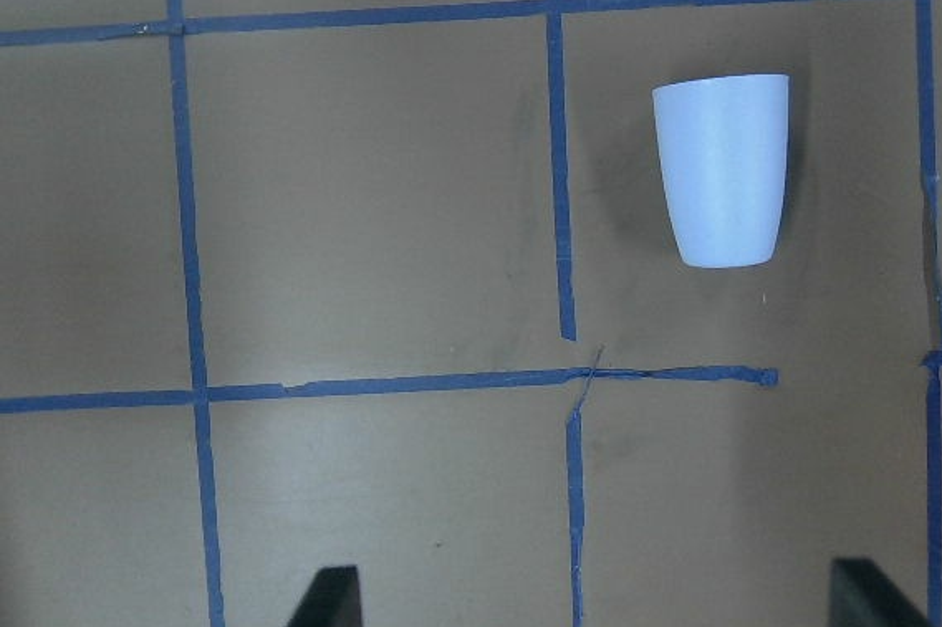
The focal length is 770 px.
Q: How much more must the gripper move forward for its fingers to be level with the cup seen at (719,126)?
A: ~287 mm.
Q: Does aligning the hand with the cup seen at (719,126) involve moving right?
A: Yep.
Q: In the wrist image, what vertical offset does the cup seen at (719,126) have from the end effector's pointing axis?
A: Up 128 mm.
